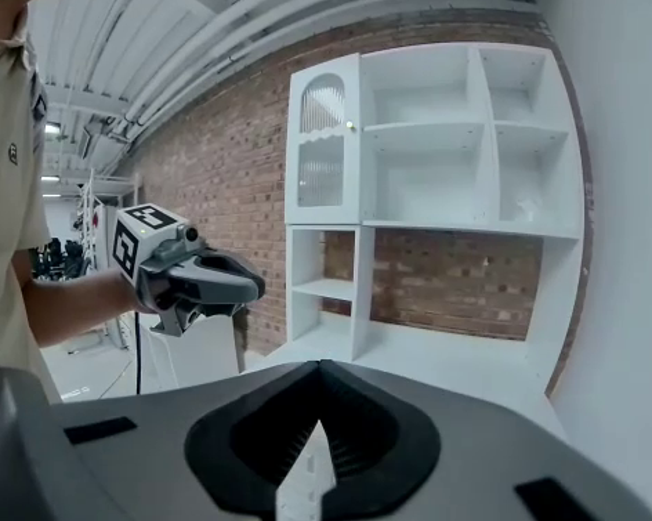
measured depth of the point at (174, 187) ... 1.70 metres
sensor-to-point at (245, 138) distance ... 1.26 metres
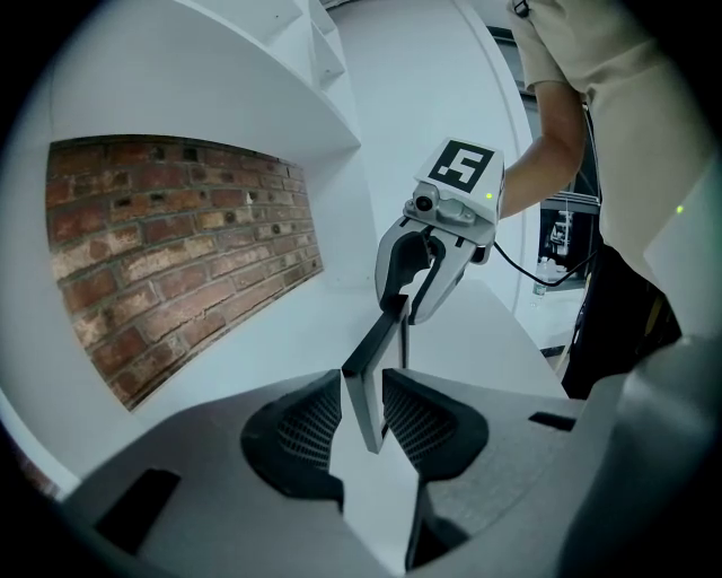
measured depth of the point at (328, 346) ... 0.35 metres
sensor-to-point at (227, 325) distance ... 0.37 metres
